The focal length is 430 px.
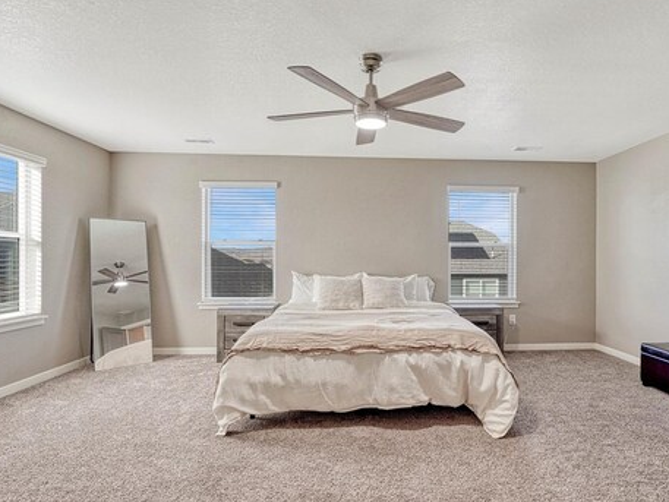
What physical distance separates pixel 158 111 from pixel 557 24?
3263mm

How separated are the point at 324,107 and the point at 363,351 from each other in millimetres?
2068

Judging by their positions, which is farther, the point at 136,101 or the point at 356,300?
the point at 356,300

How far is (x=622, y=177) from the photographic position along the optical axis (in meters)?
4.80

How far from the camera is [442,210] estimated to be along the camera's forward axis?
5427mm

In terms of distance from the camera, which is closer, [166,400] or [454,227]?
[166,400]

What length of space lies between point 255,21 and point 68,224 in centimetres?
351

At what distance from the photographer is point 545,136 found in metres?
4.32

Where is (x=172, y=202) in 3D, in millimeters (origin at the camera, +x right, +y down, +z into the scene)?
(-1984, -597, 5565)

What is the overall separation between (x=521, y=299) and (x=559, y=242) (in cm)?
91

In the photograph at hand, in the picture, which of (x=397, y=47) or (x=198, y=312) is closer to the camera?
(x=397, y=47)

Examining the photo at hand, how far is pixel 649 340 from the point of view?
171 inches

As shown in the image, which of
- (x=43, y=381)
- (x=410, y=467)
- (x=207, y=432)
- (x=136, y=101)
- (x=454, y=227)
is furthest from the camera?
(x=454, y=227)

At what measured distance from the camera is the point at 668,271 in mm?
4082

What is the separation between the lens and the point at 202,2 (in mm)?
2255

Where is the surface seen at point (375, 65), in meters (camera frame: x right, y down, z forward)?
(0.27, -1.19, 2.73)

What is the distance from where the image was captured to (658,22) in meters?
2.16

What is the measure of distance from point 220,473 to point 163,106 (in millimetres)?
2939

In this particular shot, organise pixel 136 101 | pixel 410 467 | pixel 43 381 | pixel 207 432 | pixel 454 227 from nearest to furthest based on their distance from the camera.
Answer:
pixel 410 467, pixel 207 432, pixel 136 101, pixel 43 381, pixel 454 227

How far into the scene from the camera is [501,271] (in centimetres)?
545

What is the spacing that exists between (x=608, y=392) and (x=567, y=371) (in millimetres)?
726

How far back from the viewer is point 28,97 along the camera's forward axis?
12.3 ft

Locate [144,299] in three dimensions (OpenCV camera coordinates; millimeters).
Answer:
(-2217, 576, 5323)
